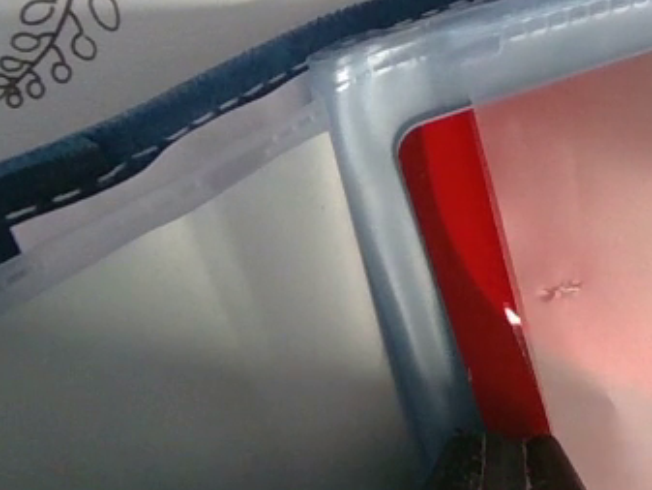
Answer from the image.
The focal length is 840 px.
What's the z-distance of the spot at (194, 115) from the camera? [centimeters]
approx. 7.9 cm
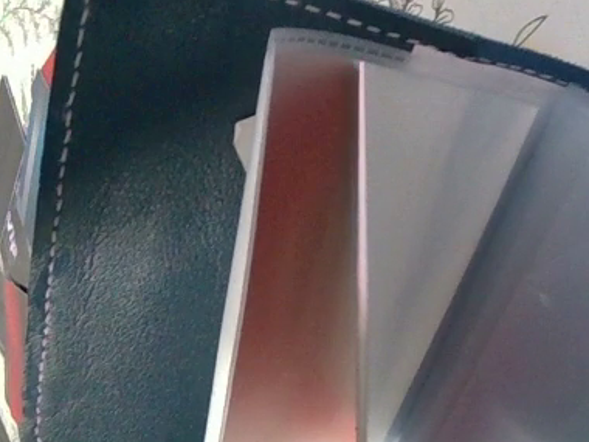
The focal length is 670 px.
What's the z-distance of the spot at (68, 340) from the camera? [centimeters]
approx. 11.9 cm
